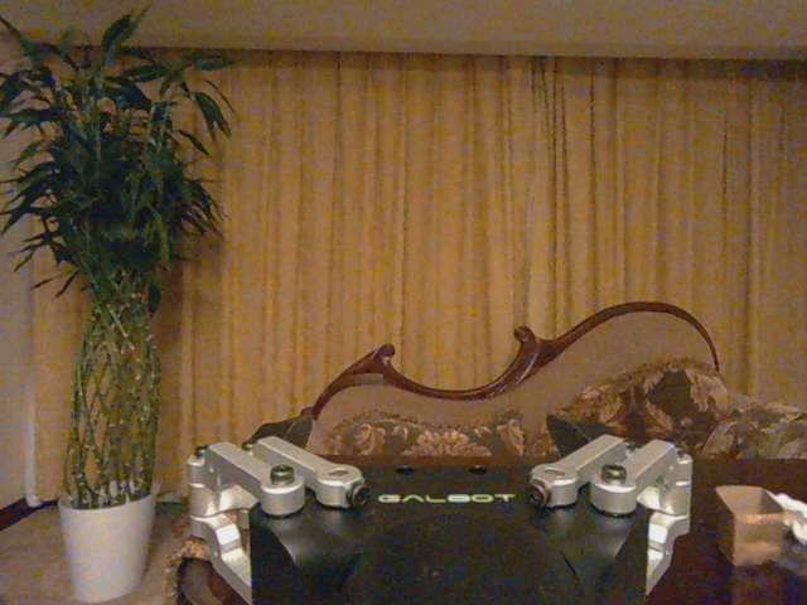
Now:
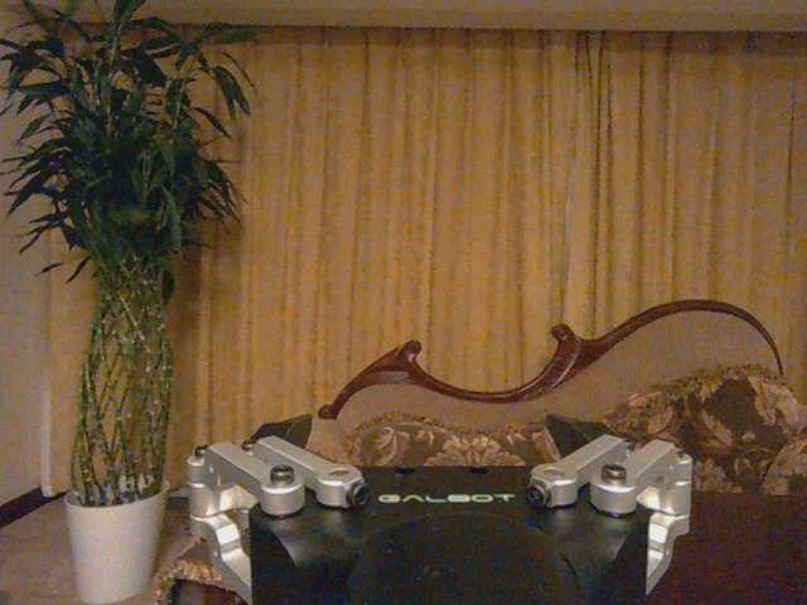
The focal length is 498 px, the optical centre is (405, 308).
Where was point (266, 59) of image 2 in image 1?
[243, 84]
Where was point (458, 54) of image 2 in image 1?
[424, 77]
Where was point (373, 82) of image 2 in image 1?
[345, 103]
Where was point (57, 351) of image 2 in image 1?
[41, 363]
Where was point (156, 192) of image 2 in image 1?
[144, 210]
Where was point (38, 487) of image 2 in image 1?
[23, 497]
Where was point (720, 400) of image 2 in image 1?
[661, 390]
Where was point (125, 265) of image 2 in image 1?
[114, 280]
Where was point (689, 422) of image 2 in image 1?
[634, 411]
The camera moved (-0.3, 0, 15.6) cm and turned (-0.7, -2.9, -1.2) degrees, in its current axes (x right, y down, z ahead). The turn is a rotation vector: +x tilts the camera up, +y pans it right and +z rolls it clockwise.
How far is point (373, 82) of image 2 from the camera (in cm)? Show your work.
In image 1: (345, 103)
Lens distortion: small
Without the rotation = (345, 103) rotated by (0.7, 2.9, 1.2) degrees = (375, 96)
Shift in y = 96 - 82 = 14 px
Pixels from centre = 96 - 308 = -212 px
Depth = (focal length * move down - pixels from centre * move ahead) / shift = (498 * 0 - (-212) * 15.6) / 14 = (0 - (-3307.2)) / 14 = 3307.2 / 14 = 236.2 cm
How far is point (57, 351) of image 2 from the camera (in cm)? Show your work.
In image 1: (41, 363)
Lens distortion: small
Without the rotation = (41, 363) rotated by (0.7, 2.9, 1.2) degrees = (78, 348)
Shift in x = 78 - 57 = 21 px
Pixels from centre = 78 - 405 = -327 px
Depth = (focal length * move right - pixels from centre * move ahead) / shift = (498 * (-0.3) - (-327) * 15.6) / 21 = (-149.4 - (-5101.2)) / 21 = 4951.8 / 21 = 235.8 cm
